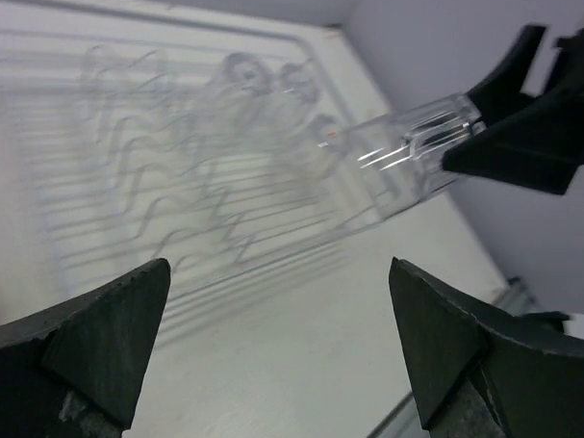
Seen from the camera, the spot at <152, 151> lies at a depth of 18.1 inches.
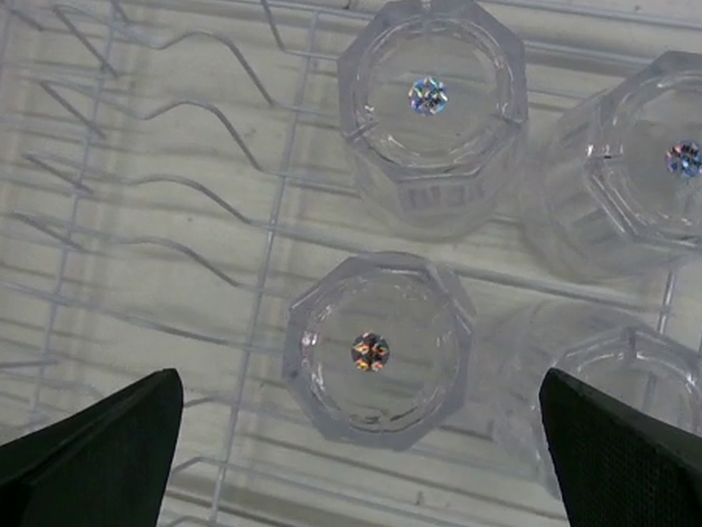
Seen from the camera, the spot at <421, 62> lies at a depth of 8.2 inches.
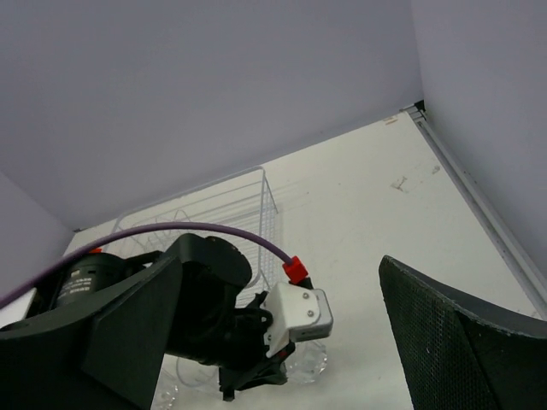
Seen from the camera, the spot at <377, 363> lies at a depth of 18.4 inches.
